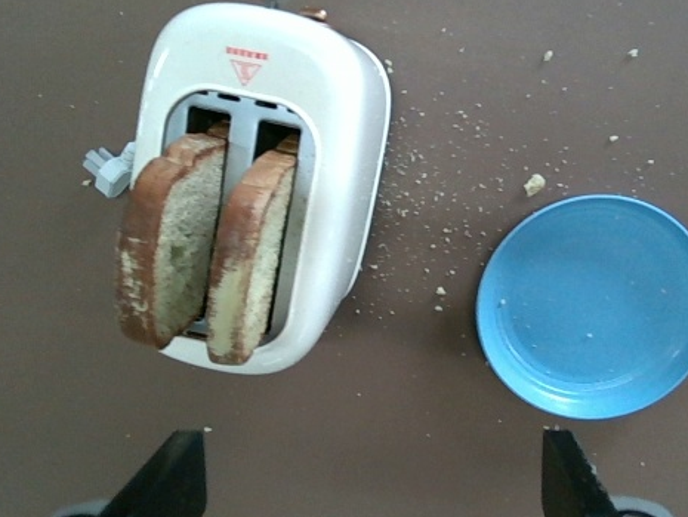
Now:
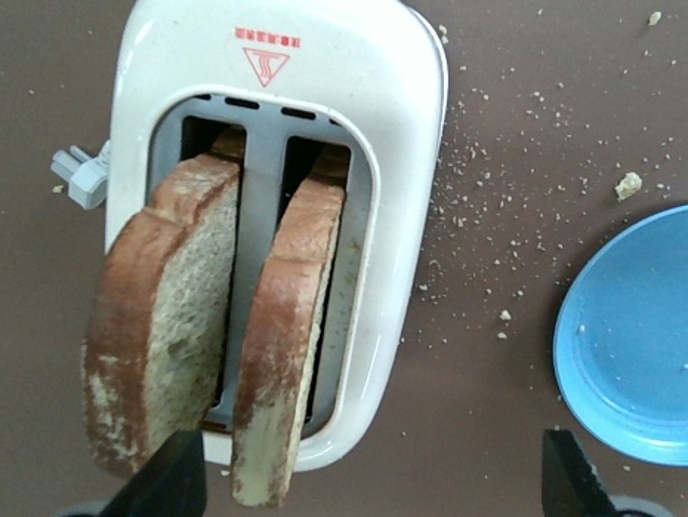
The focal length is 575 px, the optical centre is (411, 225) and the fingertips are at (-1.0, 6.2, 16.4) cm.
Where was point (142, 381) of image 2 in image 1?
[154, 257]
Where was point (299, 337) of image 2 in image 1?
[253, 227]
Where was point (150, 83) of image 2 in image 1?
[167, 83]
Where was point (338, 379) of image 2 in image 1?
[289, 297]
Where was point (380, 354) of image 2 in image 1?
[324, 281]
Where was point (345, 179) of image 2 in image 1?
[297, 152]
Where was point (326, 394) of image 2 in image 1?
[281, 311]
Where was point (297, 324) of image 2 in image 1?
[252, 219]
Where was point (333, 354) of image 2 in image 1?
[287, 280]
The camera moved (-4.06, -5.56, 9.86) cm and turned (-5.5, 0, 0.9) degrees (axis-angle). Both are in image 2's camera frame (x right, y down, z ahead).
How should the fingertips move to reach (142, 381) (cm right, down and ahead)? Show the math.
In image 1: (154, 257)
Lens distortion: small
Corrected for the turn = (154, 257) rotated by (5.5, 0, -0.9) degrees = (154, 206)
Shift in y = 206 − 381 = -175 px
Pixels from centre = 206 − 225 = -19 px
Depth = (focal length × move down − pixels from centre × move ahead) / shift = (575 × (-5.56) − (-19) × 9.86) / (-175) = (-3197 − (-187.34)) / (-175) = -3009.66 / (-175) = 17.2 cm
Right of the camera = (x − centre x) × depth / focal length = (142 − 411) × 17.2 / 575 = -8.0 cm
Down from the camera = (y − centre y) × depth / focal length = (381 − 225) × 17.2 / 575 = 4.7 cm
Offset = (right, down, depth) − fingertips = (-8.0, 4.7, 17.2) − (-1.0, 6.2, 16.4) = (-7.0, -1.5, 0.8) cm
Between the fingers? no
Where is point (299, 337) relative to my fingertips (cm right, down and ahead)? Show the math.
In image 1: (253, 227)
Lens distortion: small
Corrected for the turn = (253, 227) rotated by (5.5, 0, -0.9) degrees = (252, 174)
Shift in y = 174 − 337 = -163 px
Pixels from centre = 174 − 225 = -51 px
Depth = (focal length × move down − pixels from centre × move ahead) / shift = (575 × (-5.56) − (-51) × 9.86) / (-163) = (-3197 − (-502.86)) / (-163) = -2694.14 / (-163) = 16.5 cm
Right of the camera = (x − centre x) × depth / focal length = (299 − 411) × 16.5 / 575 = -3.2 cm
Down from the camera = (y − centre y) × depth / focal length = (337 − 225) × 16.5 / 575 = 3.2 cm
Offset = (right, down, depth) − fingertips = (-3.2, 3.2, 16.5) − (-1.0, 6.2, 16.4) = (-2.2, -3.0, 0.1) cm
Between the fingers? no
